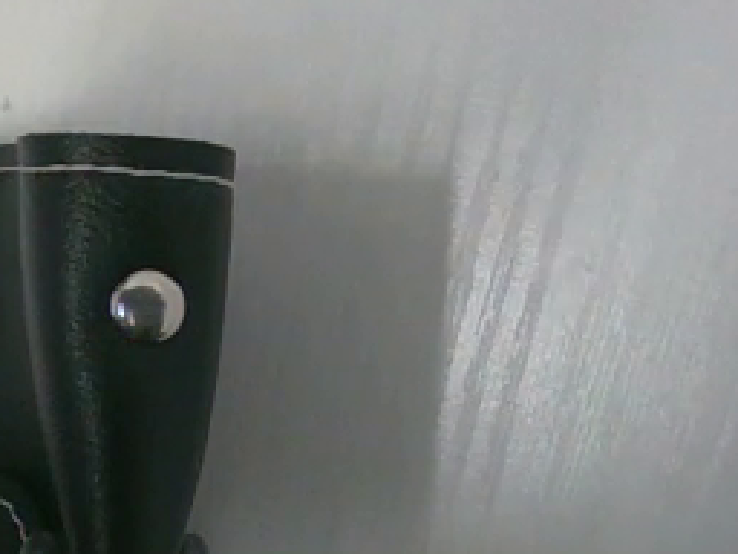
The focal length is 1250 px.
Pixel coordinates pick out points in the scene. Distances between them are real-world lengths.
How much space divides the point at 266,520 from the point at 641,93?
65 millimetres

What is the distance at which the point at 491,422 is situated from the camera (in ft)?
0.475

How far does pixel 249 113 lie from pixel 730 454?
6.7 centimetres

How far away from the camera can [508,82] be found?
14.5 cm

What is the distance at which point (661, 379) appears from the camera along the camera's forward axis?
13.9cm

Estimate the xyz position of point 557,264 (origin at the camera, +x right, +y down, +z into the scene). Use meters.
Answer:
(0.020, -0.001, 0.143)

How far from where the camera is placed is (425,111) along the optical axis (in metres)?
0.148

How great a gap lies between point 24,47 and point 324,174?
48 mm

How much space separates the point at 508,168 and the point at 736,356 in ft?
0.102

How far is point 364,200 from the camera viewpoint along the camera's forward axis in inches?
5.93

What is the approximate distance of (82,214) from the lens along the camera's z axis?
0.112 meters

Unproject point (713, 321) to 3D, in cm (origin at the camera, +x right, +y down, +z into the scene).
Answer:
(3.5, 0.5, 13.7)

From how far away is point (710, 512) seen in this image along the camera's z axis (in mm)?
137

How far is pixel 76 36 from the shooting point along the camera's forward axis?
0.165m

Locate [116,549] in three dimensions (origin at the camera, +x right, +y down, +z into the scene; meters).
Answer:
(-0.023, 0.025, 0.111)

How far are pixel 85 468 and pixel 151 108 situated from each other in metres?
0.062

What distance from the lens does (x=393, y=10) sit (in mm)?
150
